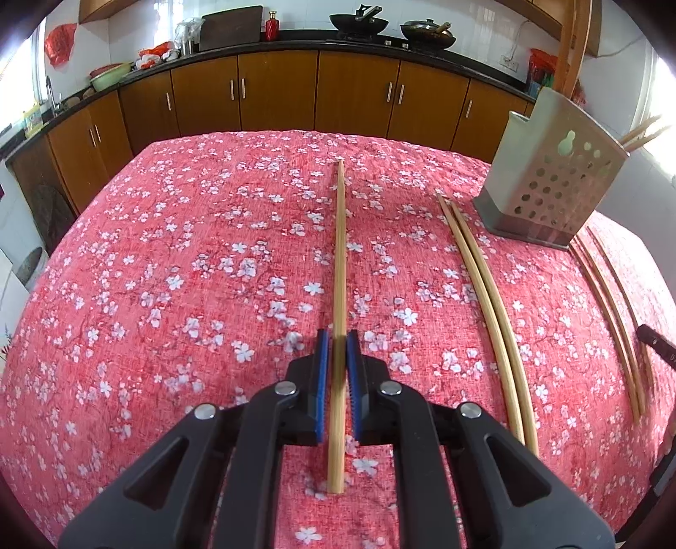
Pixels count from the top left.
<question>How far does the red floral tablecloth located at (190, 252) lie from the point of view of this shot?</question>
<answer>16.0 cm or so.</answer>
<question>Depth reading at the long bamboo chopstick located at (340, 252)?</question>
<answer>About 16.7 cm.</answer>
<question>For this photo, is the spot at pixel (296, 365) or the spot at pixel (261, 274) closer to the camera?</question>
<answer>The spot at pixel (296, 365) is closer.</answer>
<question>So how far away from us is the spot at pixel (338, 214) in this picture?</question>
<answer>I'd estimate 19.4 cm.</answer>
